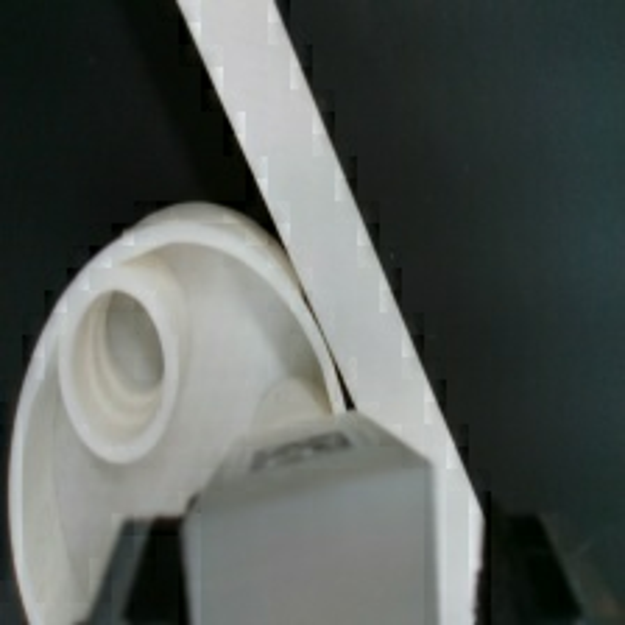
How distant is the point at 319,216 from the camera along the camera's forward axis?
0.123m

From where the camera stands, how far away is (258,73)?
0.117 m

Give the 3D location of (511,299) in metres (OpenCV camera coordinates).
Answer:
(0.072, -0.002, 0.163)

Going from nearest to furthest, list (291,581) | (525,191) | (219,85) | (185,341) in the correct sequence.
1. (291,581)
2. (219,85)
3. (185,341)
4. (525,191)

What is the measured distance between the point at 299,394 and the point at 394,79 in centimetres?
6.8

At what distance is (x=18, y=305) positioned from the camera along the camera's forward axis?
14.7 cm

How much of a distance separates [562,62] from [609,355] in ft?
0.216

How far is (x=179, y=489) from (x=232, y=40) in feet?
0.288

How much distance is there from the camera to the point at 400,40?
5.85 inches

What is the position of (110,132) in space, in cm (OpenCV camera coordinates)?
(-6.7, -3.2, 14.3)

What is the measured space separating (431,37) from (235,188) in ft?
0.236

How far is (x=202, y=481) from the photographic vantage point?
0.505 feet

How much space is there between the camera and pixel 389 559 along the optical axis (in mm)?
78

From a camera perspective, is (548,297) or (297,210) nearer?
(297,210)

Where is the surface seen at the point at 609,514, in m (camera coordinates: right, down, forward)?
(0.118, 0.047, 0.177)

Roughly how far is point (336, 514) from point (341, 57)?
98 mm

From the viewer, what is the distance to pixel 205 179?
0.483 ft

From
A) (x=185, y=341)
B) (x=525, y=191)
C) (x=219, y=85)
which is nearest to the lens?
(x=219, y=85)

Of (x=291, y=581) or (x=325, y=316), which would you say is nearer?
(x=291, y=581)

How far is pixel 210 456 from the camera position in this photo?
0.502 ft

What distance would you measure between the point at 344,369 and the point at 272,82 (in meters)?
0.050

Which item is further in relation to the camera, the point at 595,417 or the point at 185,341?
the point at 595,417

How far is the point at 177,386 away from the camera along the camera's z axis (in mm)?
130
